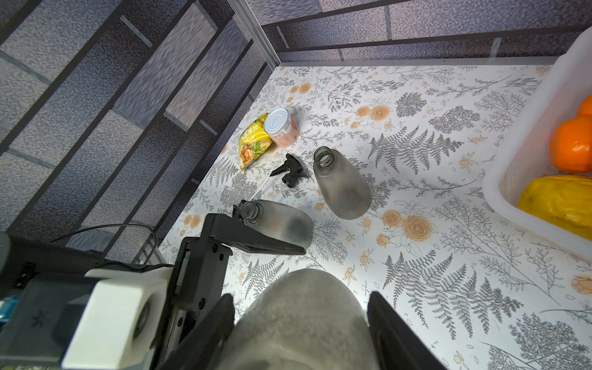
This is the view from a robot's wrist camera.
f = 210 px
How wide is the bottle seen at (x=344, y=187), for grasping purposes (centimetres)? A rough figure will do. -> 7 centimetres.
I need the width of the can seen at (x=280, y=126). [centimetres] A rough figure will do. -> 9 centimetres.
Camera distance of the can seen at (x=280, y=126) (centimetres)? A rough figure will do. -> 51 centimetres.
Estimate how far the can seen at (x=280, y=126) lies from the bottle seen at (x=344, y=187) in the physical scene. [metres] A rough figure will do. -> 0.26 metres.
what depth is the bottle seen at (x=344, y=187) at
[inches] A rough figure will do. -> 13 inches.
